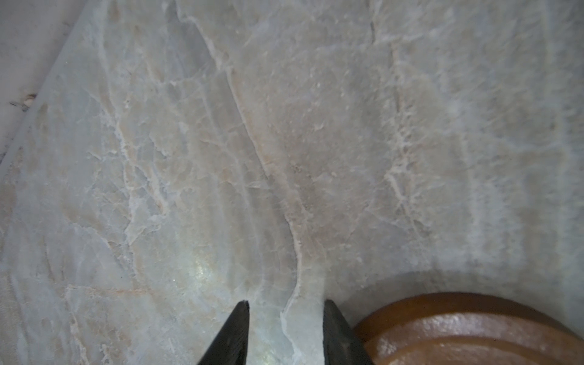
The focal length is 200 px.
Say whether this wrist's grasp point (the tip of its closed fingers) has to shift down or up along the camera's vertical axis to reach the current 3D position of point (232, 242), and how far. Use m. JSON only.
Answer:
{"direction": "up", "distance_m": 0.027}

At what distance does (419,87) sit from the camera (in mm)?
74

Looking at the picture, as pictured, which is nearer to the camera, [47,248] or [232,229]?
[232,229]

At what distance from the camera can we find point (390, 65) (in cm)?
7.5

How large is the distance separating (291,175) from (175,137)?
63 mm

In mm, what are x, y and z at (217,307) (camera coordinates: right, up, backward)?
(-36, -58, -112)

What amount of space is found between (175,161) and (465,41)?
0.418 ft

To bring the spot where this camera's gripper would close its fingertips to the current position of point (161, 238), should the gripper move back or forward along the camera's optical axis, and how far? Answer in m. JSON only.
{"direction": "forward", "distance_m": 0.020}

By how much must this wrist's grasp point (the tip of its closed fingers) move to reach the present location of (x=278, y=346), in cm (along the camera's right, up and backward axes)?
(-0.3, -2.3, -1.0)

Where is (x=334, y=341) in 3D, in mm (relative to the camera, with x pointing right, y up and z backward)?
(18, -49, -73)

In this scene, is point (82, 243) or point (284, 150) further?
point (82, 243)

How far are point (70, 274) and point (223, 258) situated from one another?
0.123m

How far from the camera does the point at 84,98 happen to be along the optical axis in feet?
0.384

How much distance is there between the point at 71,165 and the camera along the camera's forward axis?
5.01 inches

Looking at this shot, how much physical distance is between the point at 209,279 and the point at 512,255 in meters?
0.130

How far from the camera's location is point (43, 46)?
0.138 meters

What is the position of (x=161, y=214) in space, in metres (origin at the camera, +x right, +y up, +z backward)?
(-0.067, -0.011, -0.113)

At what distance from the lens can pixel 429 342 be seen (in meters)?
0.078

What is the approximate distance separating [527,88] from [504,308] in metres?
0.071

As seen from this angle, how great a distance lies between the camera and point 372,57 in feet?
0.251

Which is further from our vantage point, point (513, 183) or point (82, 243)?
point (82, 243)

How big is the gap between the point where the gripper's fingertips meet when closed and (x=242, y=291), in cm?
2.4

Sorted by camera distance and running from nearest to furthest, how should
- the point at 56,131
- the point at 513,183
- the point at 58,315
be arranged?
the point at 513,183, the point at 56,131, the point at 58,315

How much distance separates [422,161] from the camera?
3.04 inches

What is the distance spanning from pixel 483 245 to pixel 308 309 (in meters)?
0.074

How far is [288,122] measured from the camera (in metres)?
0.088

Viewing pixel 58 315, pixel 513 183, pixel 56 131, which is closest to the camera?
pixel 513 183
